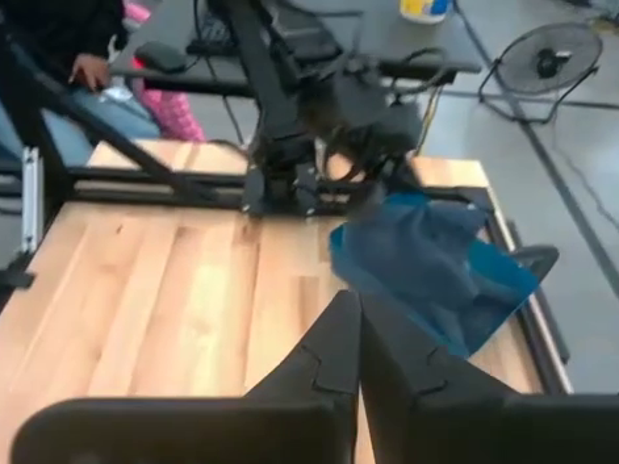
<question>which is nearer, the surface at 607,242 or the surface at 82,168</question>
<answer>the surface at 82,168</answer>
<question>Pick the nearer of the surface at 569,87 and the surface at 192,179.</question>
<answer>the surface at 192,179</answer>
<question>Estimate the true distance between the surface at 569,87 and the surface at 82,168. Round it. Don't use digits.</question>
<answer>two hundred eighty-six centimetres</answer>
<question>Tell me: the surface at 300,113 or the surface at 237,168, which is nearer the camera?</question>
<answer>the surface at 300,113</answer>
<question>What's the depth to the surface at 467,163? Round it. Don't use digits.</question>
<answer>eighty-six centimetres</answer>
